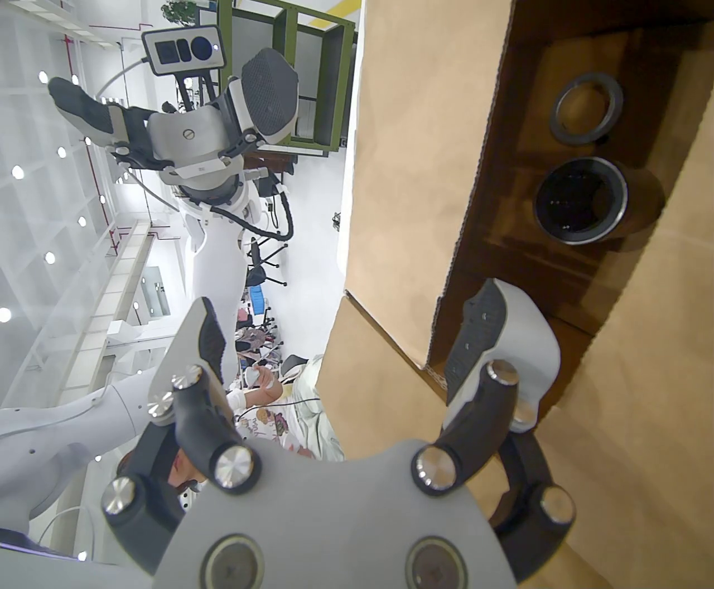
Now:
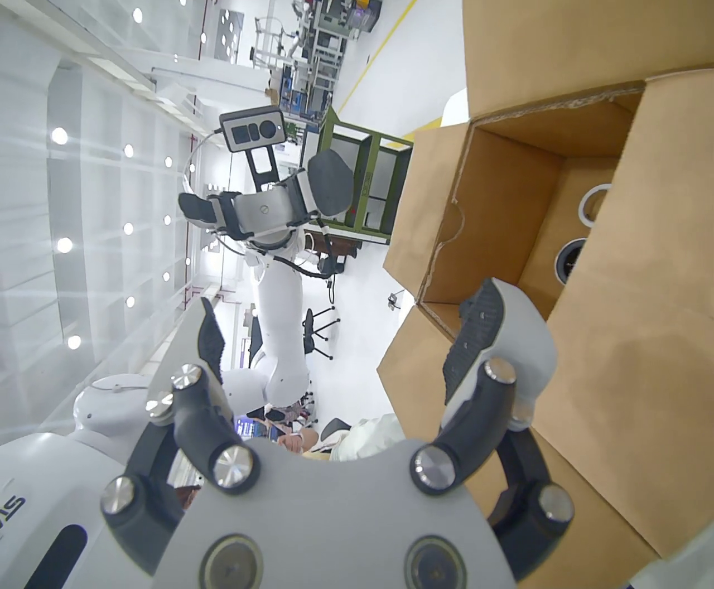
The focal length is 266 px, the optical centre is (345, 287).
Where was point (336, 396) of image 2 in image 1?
[298, 320]
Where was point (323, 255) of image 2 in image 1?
[258, 175]
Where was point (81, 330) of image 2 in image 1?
[6, 300]
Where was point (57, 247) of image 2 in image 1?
out of view
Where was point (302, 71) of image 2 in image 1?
out of view
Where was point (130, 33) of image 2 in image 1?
out of view
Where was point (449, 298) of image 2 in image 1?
hidden
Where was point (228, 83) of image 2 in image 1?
out of view
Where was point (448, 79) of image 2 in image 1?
out of view
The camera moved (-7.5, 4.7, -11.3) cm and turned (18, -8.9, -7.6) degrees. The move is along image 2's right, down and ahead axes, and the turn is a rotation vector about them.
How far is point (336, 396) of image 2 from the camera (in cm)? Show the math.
In image 1: (298, 320)
Lens distortion: small
With the camera's turn undone = (298, 320) rotated by (-18, 8.9, 7.6) degrees = (328, 405)
Shift in y = 405 - 396 = 9 px, too small to triangulate
Depth by eye: about 311.9 cm
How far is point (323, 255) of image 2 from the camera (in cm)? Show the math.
In image 1: (258, 175)
Lens distortion: small
With the camera's turn undone = (258, 175) rotated by (-18, 8.9, 7.6) degrees = (315, 260)
Shift in x = 315 - 323 = -8 px, too small to triangulate
Depth by eye: about 347.1 cm
